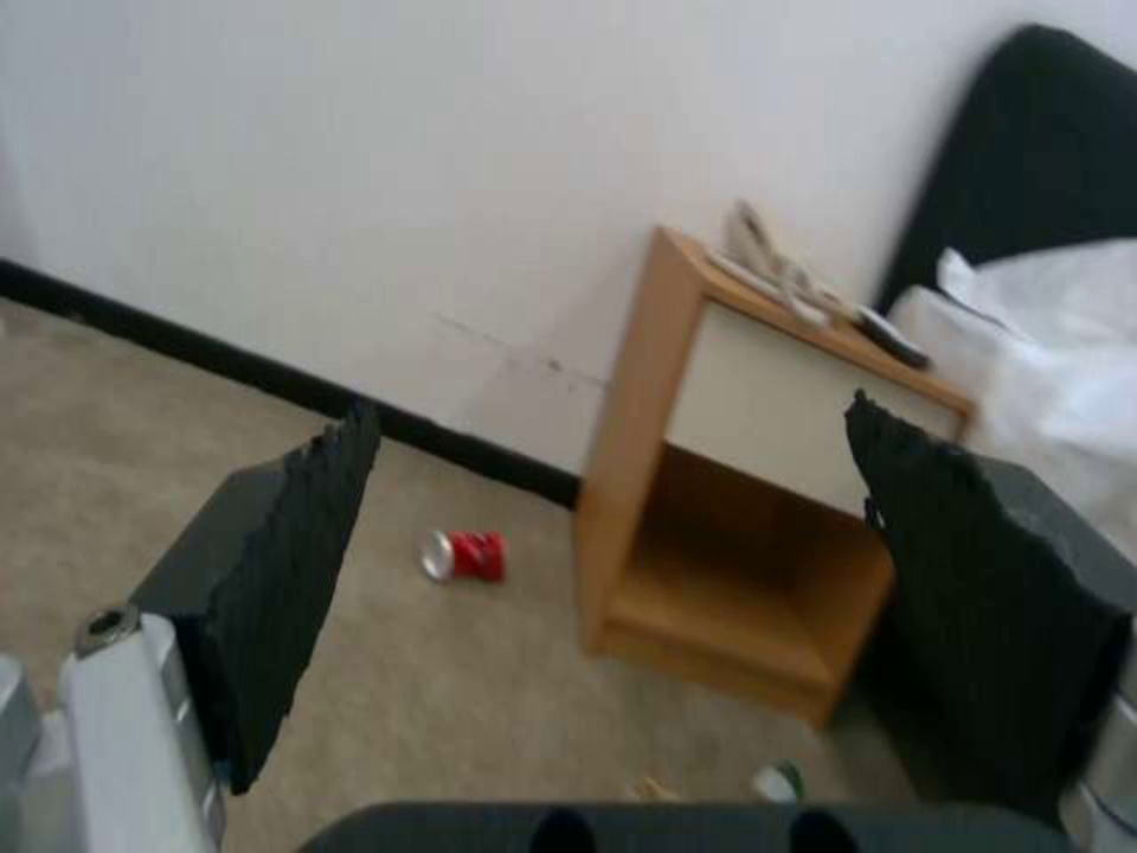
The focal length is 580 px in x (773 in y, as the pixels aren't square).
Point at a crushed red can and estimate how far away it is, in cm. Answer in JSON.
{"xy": [451, 555], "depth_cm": 84.1}
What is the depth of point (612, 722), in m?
0.782
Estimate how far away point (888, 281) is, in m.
1.014
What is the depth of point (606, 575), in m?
0.832
